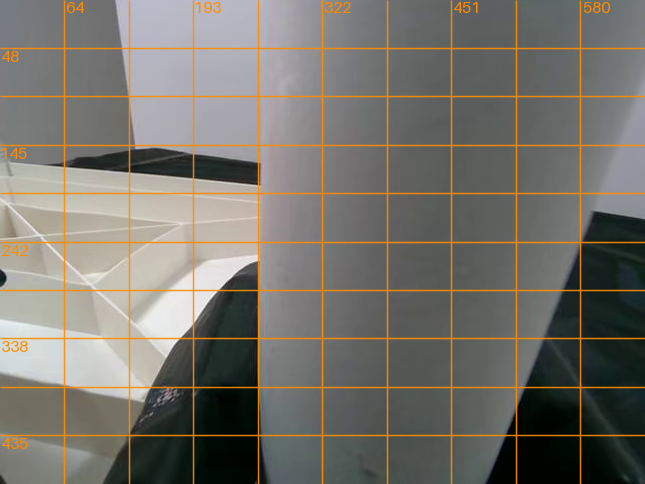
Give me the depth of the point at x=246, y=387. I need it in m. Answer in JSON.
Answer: {"value_m": 0.057}
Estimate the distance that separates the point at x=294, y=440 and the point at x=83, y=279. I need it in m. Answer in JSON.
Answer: {"value_m": 0.225}
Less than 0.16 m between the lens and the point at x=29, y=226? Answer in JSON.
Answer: {"value": false}
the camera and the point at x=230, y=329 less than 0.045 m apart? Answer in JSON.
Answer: {"value": false}
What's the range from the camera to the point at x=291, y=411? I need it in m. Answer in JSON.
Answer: {"value_m": 0.054}
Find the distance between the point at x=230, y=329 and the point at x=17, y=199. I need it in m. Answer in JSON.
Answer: {"value_m": 0.411}
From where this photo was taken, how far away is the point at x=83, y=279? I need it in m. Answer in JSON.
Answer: {"value_m": 0.235}
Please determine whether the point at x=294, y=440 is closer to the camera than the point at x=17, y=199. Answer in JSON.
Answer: {"value": true}
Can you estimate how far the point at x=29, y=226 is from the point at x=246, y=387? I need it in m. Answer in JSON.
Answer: {"value_m": 0.316}
